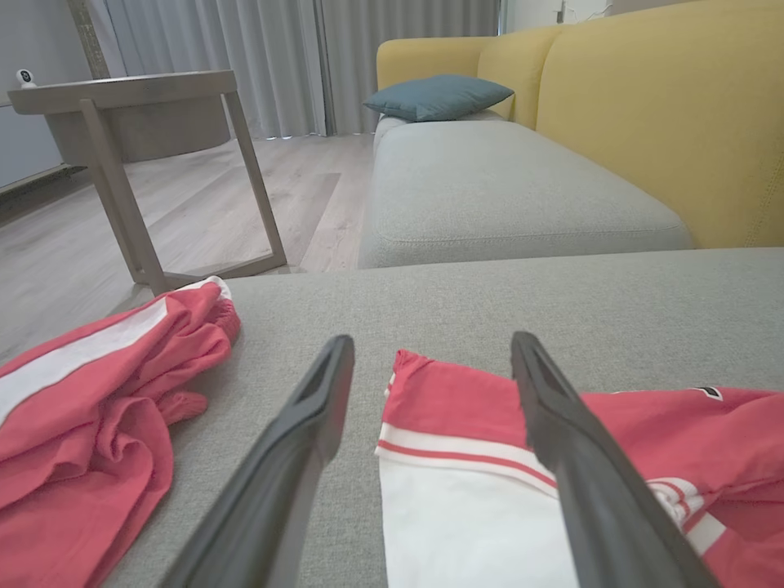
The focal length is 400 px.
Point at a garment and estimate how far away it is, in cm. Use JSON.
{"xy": [40, 456], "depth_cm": 20.3}
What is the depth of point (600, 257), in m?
0.464
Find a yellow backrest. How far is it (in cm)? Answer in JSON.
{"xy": [762, 107], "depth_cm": 55.8}
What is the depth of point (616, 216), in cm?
65.7
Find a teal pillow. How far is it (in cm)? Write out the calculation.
Pixel: (443, 96)
Endpoints: (367, 106), (511, 90)
Apparent size = sqrt((511 - 367)^2 + (106 - 90)^2) = 145 px
True size ≈ 62.6 cm
Depth = focal length * true size / apparent size = 400 * 62.6 / 145 = 172.7 cm
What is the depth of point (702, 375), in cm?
27.5
